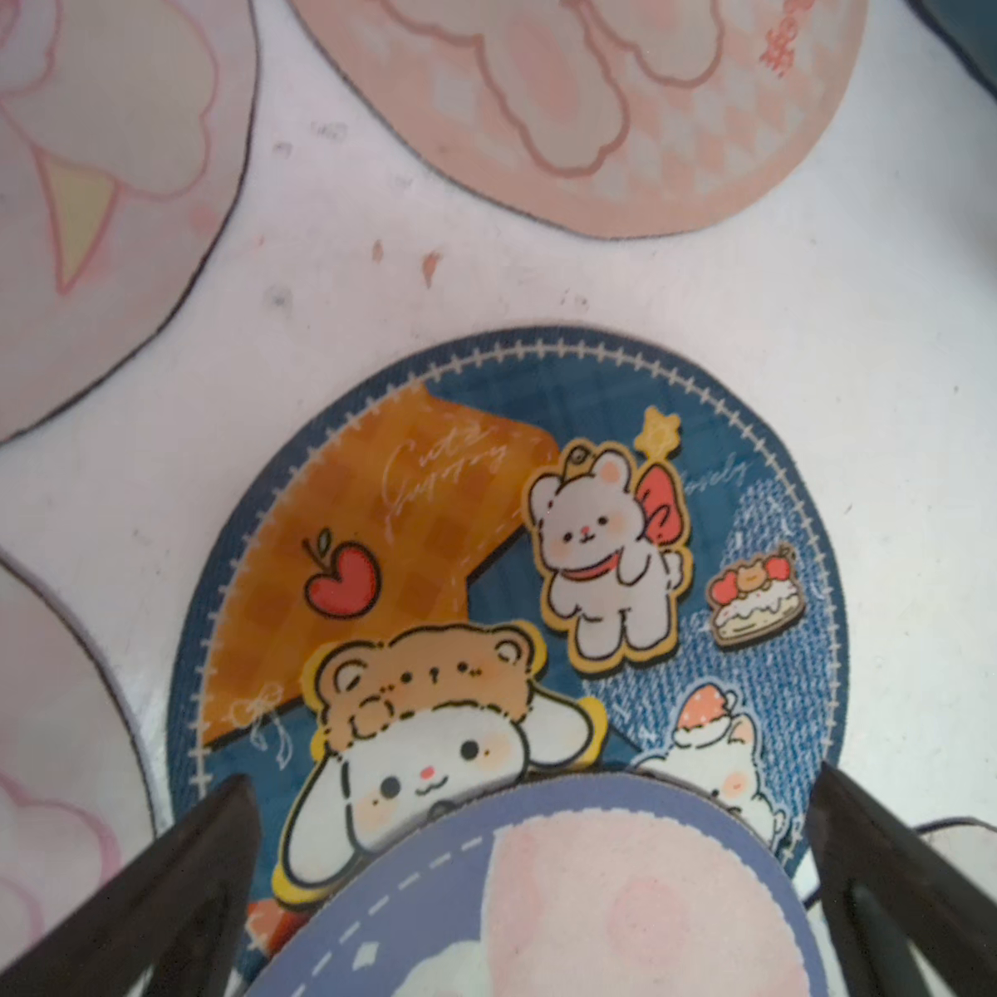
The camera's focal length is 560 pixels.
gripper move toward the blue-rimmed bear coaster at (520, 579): left by 0 centimetres / up by 1 centimetre / forward by 5 centimetres
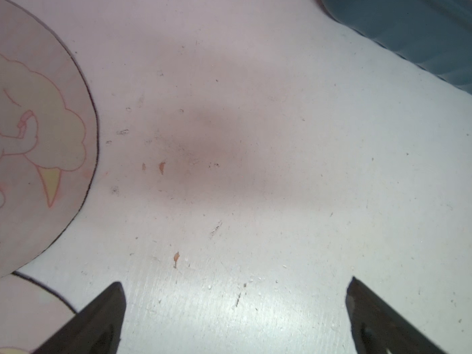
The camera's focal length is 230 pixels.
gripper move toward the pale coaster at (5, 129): left by 15 centimetres / up by 4 centimetres / forward by 8 centimetres
